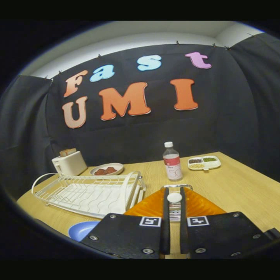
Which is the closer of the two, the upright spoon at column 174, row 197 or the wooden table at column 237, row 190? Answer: upright spoon
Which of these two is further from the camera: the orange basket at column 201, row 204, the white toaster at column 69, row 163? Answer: white toaster
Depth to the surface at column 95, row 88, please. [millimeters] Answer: 763
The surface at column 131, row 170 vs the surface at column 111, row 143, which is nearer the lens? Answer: surface at column 131, row 170
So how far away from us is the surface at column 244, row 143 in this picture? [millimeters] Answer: 644
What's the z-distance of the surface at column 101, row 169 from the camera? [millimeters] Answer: 681
